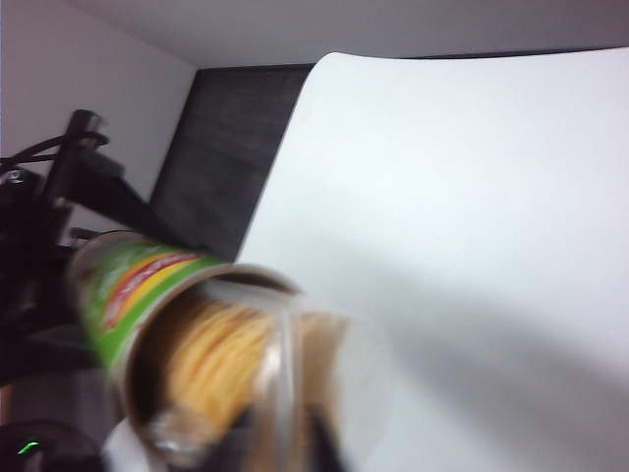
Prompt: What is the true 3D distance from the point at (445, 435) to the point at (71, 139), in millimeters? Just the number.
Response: 303

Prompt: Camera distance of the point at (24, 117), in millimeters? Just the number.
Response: 2237

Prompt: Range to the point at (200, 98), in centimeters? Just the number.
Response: 297.4

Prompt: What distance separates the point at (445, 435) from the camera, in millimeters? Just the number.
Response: 310

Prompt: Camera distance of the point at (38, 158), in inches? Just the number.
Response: 10.0

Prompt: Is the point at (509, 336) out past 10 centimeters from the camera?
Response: Yep

